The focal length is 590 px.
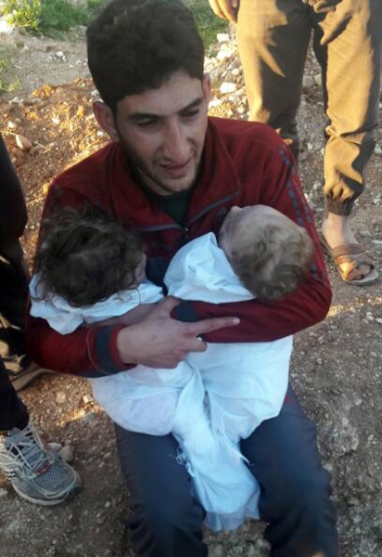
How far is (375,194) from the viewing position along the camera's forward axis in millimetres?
3799

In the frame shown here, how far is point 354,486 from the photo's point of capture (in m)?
2.36

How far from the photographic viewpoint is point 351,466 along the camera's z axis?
94.7 inches

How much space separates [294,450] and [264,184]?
0.87 m

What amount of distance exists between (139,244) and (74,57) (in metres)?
3.86

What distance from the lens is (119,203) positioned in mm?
1956

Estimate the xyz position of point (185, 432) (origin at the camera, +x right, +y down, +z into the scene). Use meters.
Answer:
(-0.02, 0.48, 1.87)

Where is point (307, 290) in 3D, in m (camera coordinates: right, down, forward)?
(0.37, 0.04, 1.90)

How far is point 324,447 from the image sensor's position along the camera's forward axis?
2436 mm

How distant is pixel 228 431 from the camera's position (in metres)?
1.92

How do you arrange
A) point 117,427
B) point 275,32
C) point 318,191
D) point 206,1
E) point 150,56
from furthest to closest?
point 206,1 → point 318,191 → point 275,32 → point 117,427 → point 150,56

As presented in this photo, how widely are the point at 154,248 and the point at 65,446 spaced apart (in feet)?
3.52

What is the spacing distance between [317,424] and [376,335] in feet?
1.97

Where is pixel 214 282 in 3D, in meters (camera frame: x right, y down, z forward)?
(0.07, 0.01, 1.83)

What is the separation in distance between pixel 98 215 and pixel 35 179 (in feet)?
7.22

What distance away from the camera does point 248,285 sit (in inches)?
72.4

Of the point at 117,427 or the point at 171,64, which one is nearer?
the point at 171,64

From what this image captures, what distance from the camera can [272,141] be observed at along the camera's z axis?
6.54 ft

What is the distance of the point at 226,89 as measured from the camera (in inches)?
171

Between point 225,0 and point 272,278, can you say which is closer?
point 272,278

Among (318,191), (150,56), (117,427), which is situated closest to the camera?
(150,56)

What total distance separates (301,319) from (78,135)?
2817mm

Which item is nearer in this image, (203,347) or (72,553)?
(203,347)
